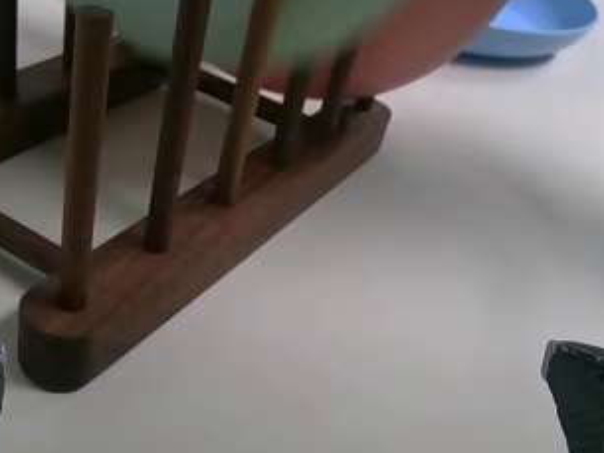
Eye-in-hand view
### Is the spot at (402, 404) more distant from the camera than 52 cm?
nope

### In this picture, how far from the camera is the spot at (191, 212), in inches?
9.9 in

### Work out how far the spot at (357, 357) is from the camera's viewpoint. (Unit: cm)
24.2 cm

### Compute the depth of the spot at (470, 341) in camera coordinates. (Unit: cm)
26.2 cm

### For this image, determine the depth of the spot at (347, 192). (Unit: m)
0.326 m

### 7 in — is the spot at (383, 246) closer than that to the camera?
nope

